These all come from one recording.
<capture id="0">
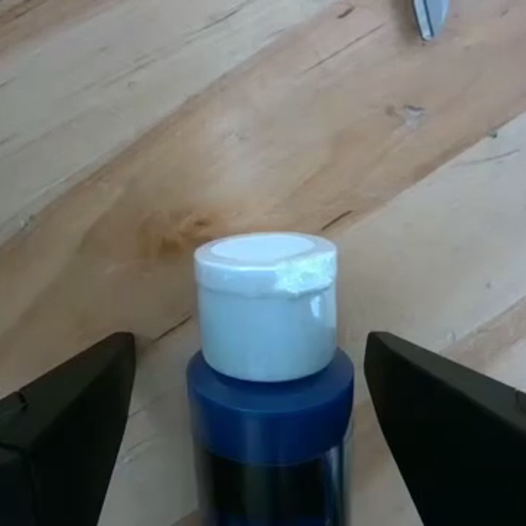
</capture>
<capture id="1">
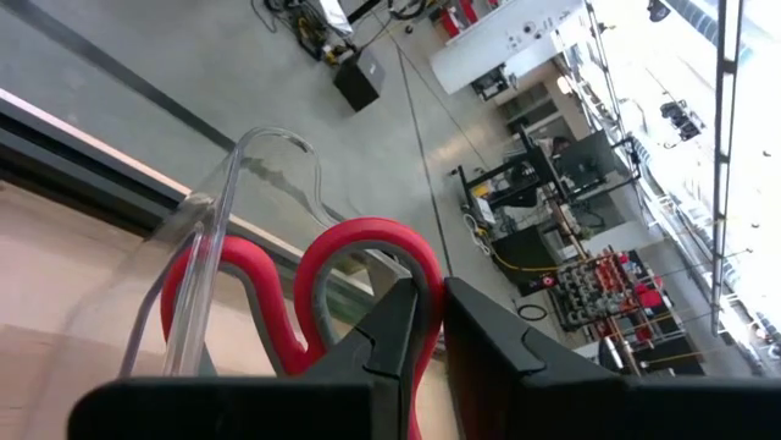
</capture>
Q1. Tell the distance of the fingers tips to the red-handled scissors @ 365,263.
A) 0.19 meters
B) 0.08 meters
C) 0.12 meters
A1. A

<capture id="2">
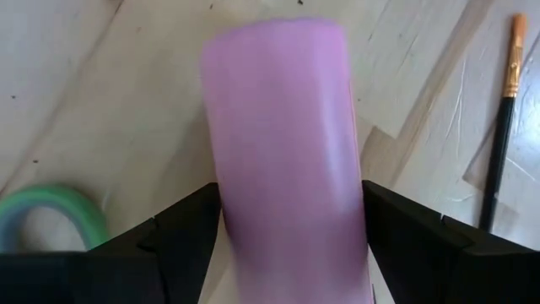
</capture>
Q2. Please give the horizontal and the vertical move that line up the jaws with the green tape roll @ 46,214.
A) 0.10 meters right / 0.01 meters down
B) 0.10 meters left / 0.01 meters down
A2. B

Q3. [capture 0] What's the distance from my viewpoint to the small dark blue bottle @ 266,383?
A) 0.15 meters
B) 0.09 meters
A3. B

